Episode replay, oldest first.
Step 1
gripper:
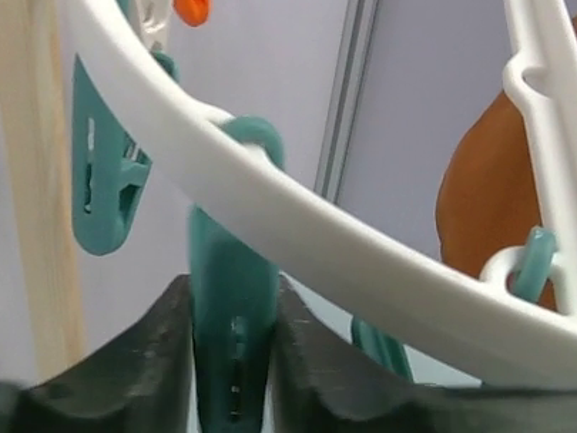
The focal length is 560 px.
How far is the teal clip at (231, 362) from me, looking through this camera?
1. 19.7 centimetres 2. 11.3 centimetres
2
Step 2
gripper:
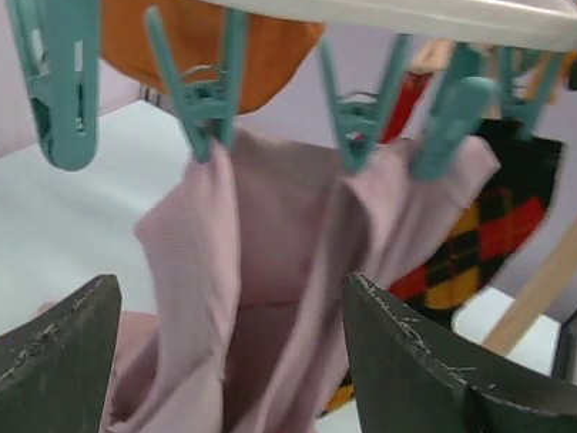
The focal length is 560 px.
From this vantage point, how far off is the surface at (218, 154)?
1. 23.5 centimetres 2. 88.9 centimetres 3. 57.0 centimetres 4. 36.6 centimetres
1
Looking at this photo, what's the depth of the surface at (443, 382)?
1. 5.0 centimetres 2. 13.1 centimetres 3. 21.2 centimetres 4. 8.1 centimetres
4
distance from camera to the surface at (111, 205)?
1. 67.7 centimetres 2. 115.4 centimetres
1
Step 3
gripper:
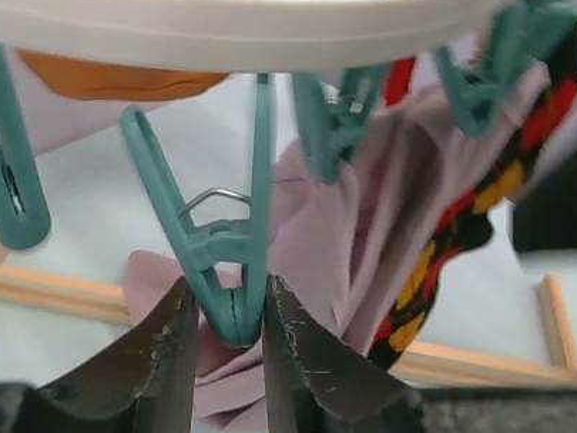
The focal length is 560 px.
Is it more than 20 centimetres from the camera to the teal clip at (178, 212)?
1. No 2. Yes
1
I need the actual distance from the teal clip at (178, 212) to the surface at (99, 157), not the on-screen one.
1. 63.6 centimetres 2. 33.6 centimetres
1
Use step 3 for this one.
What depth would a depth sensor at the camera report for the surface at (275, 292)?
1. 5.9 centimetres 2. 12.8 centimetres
2
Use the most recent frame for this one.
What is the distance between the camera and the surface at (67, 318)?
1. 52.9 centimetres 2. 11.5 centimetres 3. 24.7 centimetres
1
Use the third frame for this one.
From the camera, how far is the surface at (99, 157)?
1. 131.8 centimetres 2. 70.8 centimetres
2
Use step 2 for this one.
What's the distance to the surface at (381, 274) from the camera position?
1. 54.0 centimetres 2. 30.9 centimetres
2
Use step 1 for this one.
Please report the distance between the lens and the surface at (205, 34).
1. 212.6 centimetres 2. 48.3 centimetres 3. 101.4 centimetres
2
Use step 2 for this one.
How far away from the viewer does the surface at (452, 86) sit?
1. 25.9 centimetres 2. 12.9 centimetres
1
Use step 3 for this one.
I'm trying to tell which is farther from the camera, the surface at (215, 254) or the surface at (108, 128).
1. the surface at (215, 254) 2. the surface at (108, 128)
2
